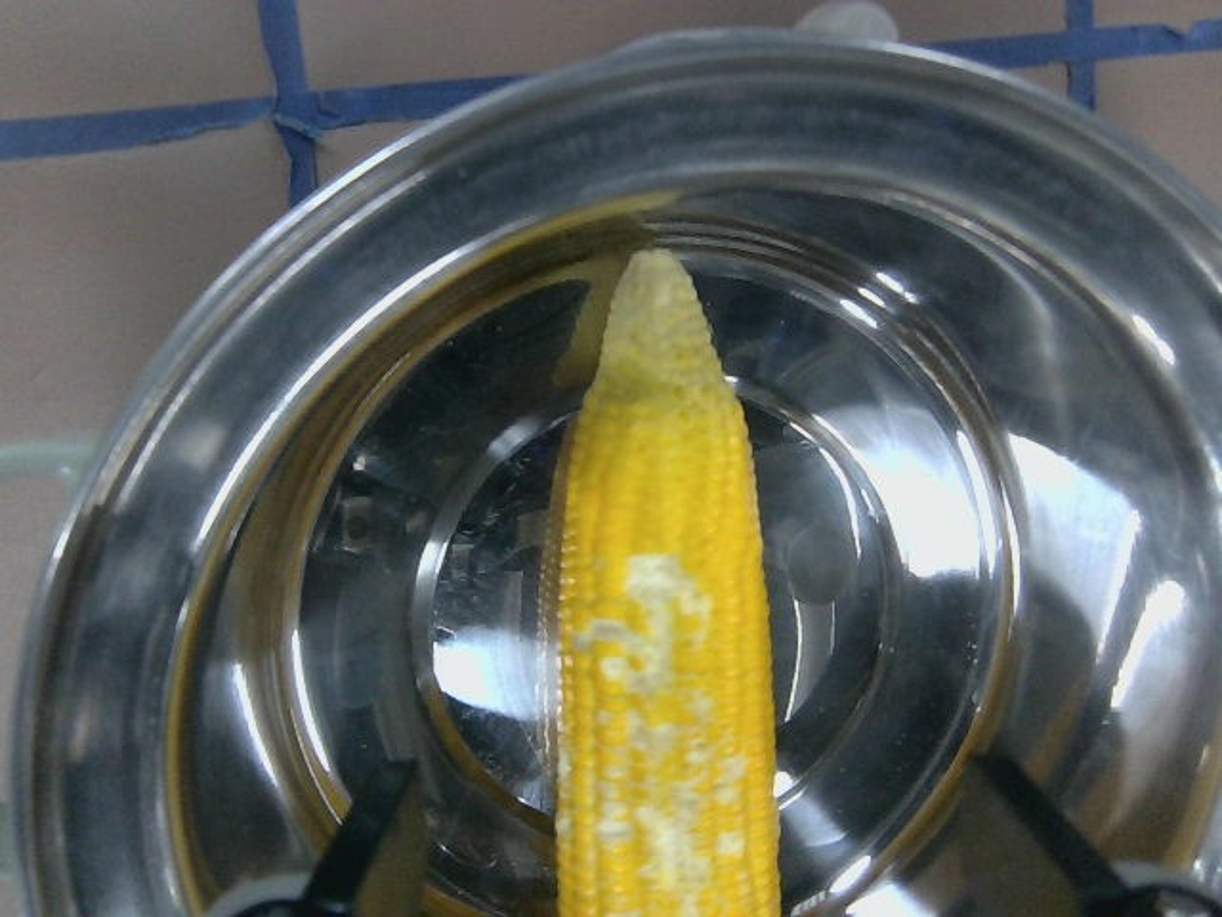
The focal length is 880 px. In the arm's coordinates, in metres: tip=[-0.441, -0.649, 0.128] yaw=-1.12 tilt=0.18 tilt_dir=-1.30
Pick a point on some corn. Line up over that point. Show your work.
Corn: pixel (669, 753)
Spot straight below the gripper: (655, 722)
Offset right in the image ≈ 0.003 m
Offset up in the image ≈ -0.008 m
Image right, in the arm's axes = (cos(yaw), sin(yaw)) = (cos(-1.12), sin(-1.12)) = (0.436, -0.900)
Image up, in the arm's axes = (-sin(yaw), cos(yaw)) = (0.900, 0.436)
Move = offset right × image right + offset up × image up = 0.003 × (0.436, -0.900) + (-0.008) × (0.900, 0.436) = (-0.006, -0.006) m
Target = tip + move = (-0.441, -0.649) + (-0.006, -0.006) = (-0.447, -0.655) m
Distance to move = √((-0.006)² + (-0.006)²) = 0.008 m
Lined up to begin with (within 0.02 m)? 0.008 < 0.02, so yes
